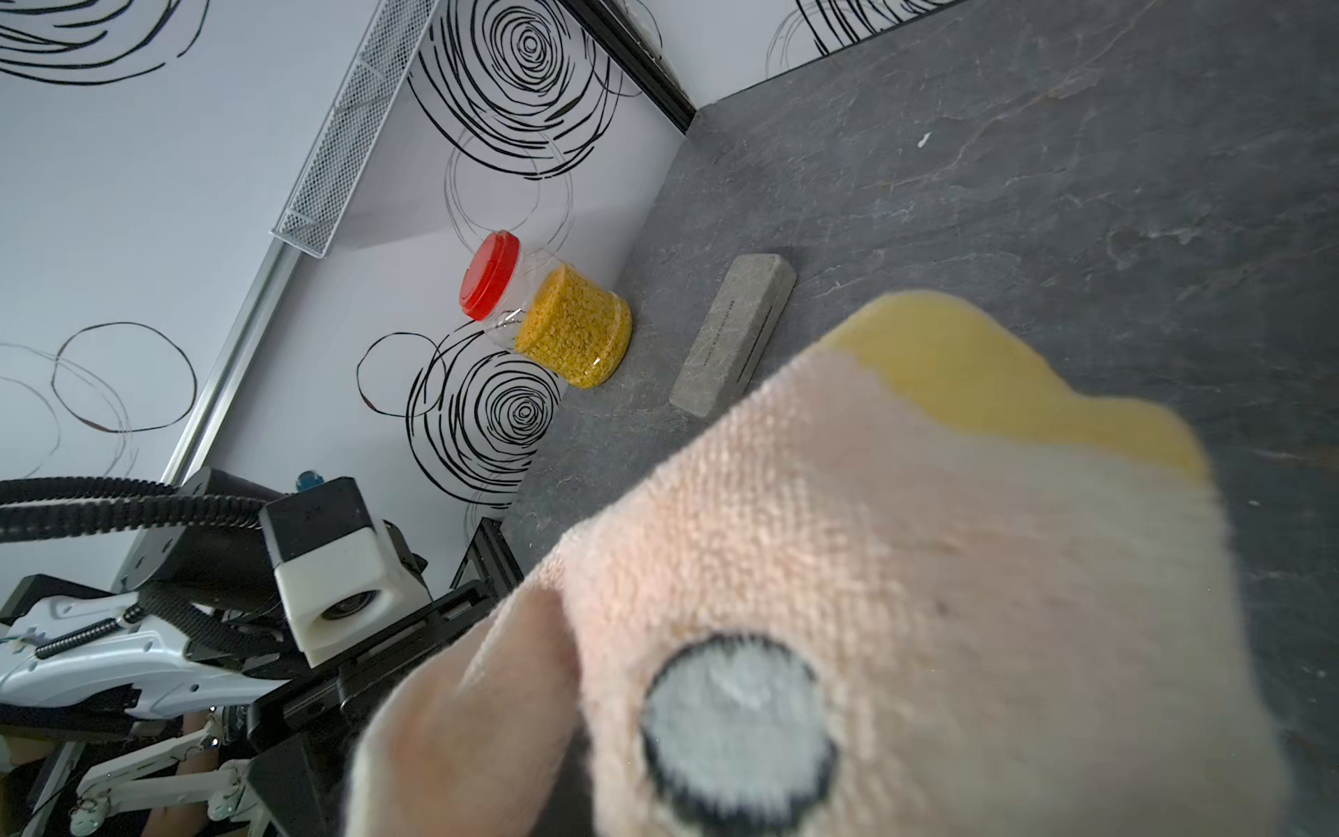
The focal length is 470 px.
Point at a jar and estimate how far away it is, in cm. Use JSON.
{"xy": [541, 309], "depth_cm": 57.8}
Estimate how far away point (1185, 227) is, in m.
0.25
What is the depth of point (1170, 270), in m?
0.25
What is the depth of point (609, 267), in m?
0.81
